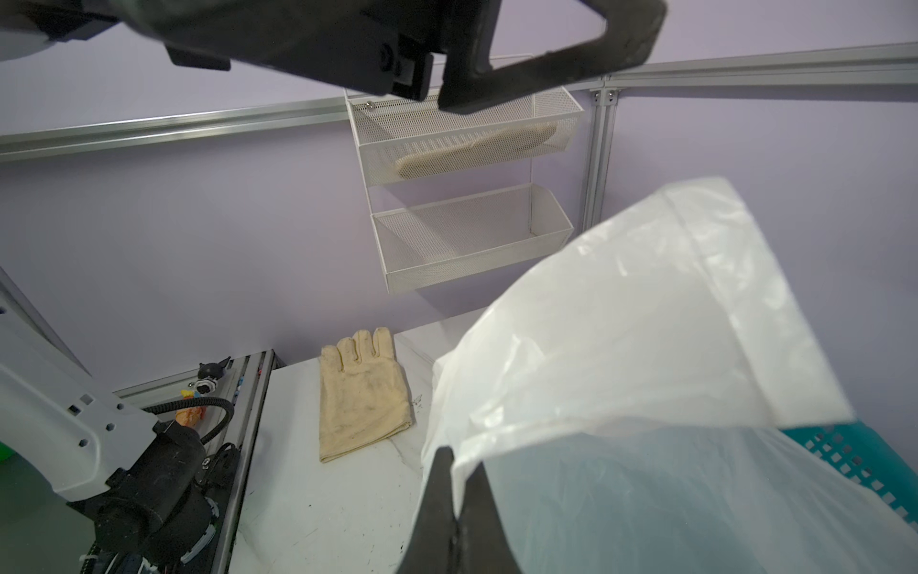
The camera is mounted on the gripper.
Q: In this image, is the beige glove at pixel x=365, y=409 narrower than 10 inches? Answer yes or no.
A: Yes.
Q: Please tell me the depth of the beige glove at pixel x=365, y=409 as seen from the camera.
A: Depth: 19.7 inches.
